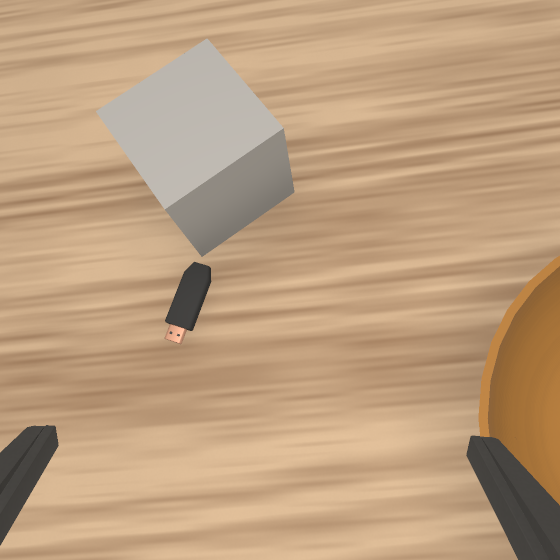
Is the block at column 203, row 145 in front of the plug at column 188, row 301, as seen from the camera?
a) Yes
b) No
a
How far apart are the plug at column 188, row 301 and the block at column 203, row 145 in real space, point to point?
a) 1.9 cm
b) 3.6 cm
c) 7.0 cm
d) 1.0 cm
c
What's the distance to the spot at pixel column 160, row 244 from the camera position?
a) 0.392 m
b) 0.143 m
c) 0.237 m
c
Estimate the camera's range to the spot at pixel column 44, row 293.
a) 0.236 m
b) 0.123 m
a
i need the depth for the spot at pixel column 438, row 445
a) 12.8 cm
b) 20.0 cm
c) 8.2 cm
b
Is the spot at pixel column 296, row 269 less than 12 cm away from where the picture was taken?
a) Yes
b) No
b
